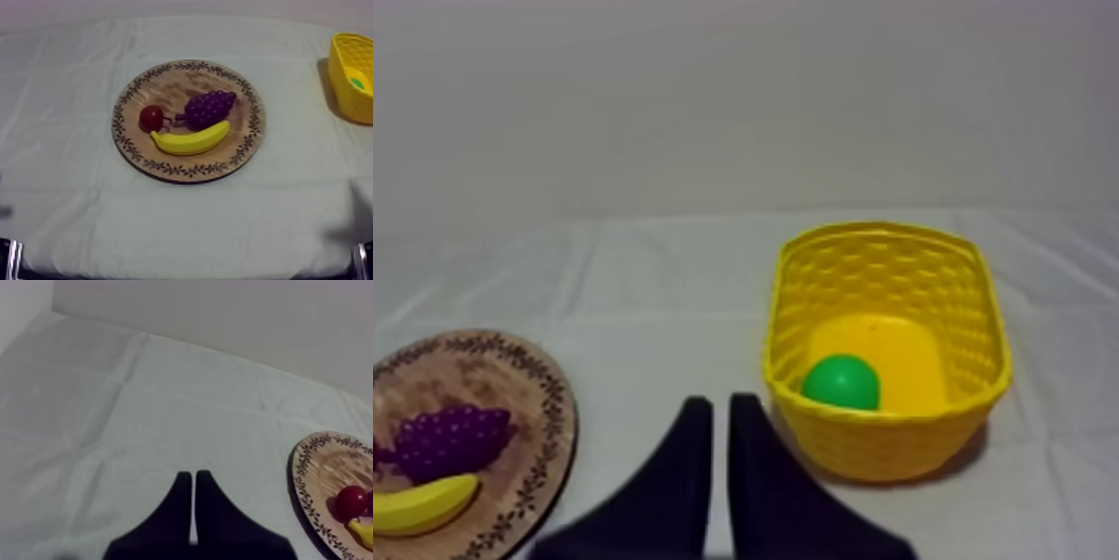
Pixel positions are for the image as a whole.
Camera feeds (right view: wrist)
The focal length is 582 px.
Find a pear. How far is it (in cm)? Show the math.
Pixel: (850, 376)
Edge pixels: (807, 375), (879, 387)
Apparent size = √((879 − 807)² + (387 − 375)²) = 73 px
True size ≈ 5.8 cm
Depth = focal length × true size / apparent size = 582 × 5.8 / 73 = 46.2 cm
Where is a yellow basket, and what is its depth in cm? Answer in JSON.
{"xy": [890, 441], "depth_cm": 36.5}
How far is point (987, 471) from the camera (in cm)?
41.9
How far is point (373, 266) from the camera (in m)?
0.70
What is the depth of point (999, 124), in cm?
64.3
